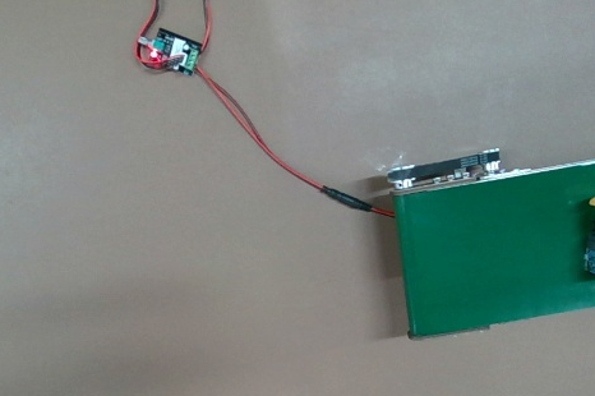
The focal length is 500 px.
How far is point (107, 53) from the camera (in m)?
0.534
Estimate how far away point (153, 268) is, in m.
0.579
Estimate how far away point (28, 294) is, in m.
0.589
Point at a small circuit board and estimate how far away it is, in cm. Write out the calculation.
Position in the image: (170, 45)
Edge pixels: (147, 40), (197, 61)
Span in the image = sqrt((197 - 147)^2 + (61 - 40)^2) = 54 px
Physical span ≈ 5.7 cm
Depth = focal length * physical span / span in the image = 500 * 5.7 / 54 = 52.8 cm
